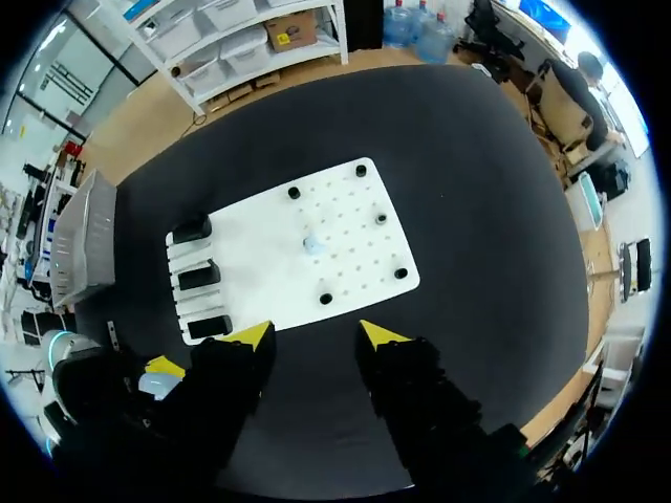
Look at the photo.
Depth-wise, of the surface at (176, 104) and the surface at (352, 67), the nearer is the surface at (352, 67).
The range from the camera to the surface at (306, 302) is 225 mm.
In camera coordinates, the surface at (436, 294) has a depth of 214 mm.
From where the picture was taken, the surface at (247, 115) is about 291 mm away.
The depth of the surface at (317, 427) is 200 mm.
